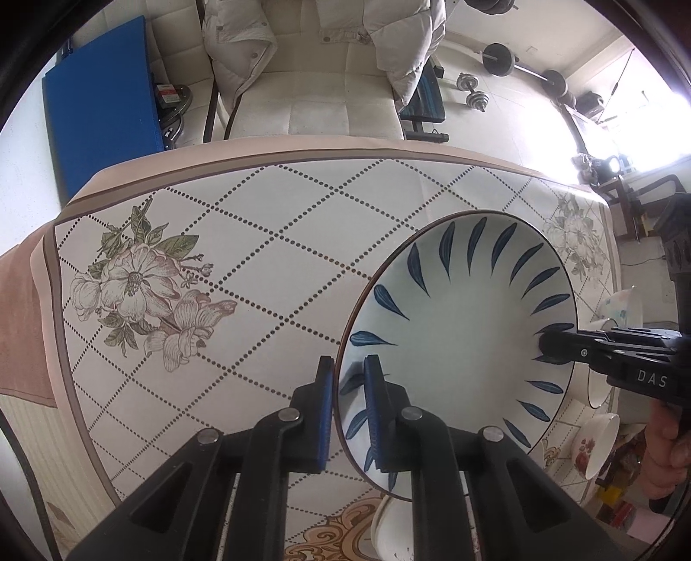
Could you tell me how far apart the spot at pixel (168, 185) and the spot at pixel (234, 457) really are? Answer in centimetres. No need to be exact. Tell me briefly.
Best guess: 23 centimeters.

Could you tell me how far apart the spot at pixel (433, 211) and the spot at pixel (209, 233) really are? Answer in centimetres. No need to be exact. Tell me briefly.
Best guess: 19 centimeters.

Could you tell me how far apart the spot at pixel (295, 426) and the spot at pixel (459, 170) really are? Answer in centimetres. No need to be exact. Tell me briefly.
Best guess: 26 centimeters.

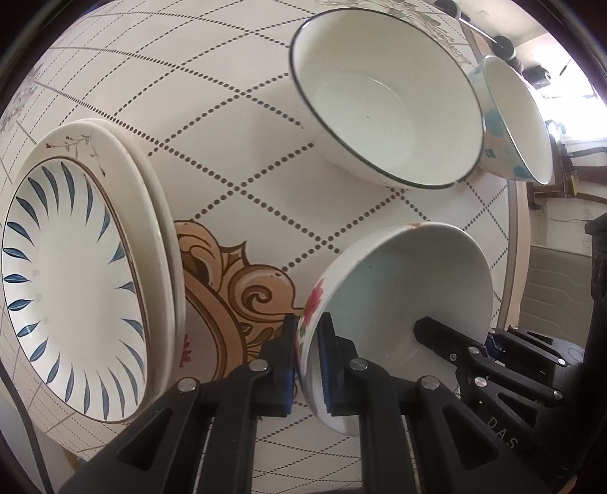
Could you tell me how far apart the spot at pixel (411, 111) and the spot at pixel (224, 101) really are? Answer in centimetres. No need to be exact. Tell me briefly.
Best guess: 14 centimeters.

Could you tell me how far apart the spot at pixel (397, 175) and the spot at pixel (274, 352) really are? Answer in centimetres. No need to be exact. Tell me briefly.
Best guess: 13 centimeters.

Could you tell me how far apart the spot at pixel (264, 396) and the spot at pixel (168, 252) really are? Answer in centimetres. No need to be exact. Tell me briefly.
Best guess: 7 centimeters.

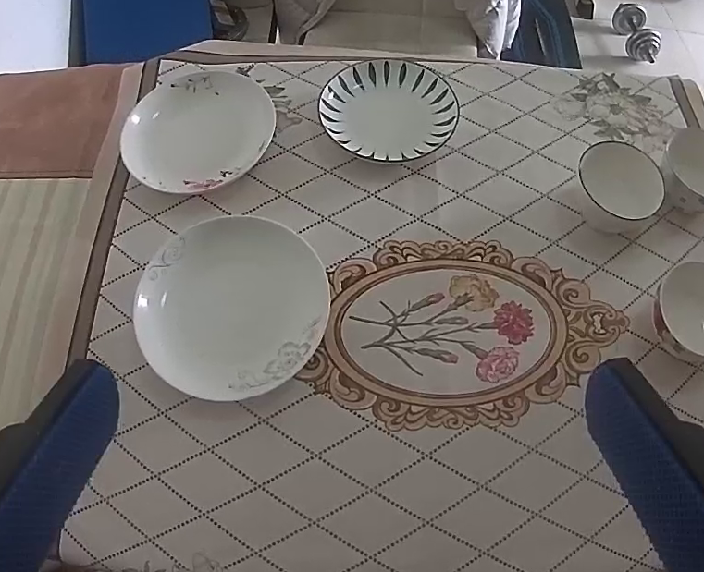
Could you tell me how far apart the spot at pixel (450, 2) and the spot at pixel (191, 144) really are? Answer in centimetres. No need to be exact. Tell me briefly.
Best guess: 79 centimeters.

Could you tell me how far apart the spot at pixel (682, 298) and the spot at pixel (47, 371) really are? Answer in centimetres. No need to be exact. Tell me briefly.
Best guess: 70 centimeters.

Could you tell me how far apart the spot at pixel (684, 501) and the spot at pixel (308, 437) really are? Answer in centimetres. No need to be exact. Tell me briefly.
Best guess: 48 centimeters.

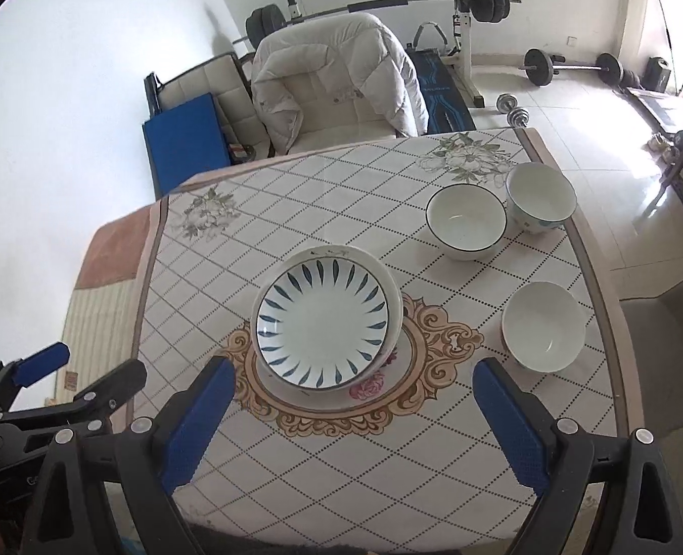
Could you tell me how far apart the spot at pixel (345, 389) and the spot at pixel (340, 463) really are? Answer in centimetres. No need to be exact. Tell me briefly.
Best guess: 10 centimeters.

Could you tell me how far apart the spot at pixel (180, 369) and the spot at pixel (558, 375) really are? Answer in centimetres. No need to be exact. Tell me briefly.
Best guess: 57 centimeters.

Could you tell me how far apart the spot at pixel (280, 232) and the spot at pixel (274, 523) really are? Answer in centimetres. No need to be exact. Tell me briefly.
Best guess: 46 centimeters.

